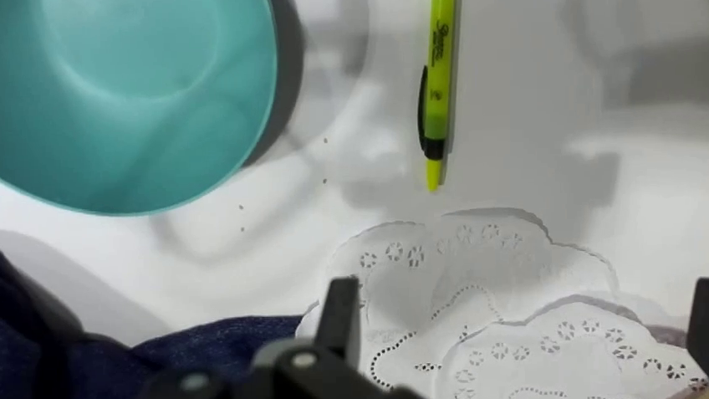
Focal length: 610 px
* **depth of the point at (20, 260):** 41cm
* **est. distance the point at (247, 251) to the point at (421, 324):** 13cm
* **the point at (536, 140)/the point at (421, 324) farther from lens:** The point at (421, 324)
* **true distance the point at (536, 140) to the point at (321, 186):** 13cm
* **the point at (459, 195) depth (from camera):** 38cm
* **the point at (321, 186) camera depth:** 38cm
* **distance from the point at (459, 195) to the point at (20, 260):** 28cm
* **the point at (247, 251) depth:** 40cm
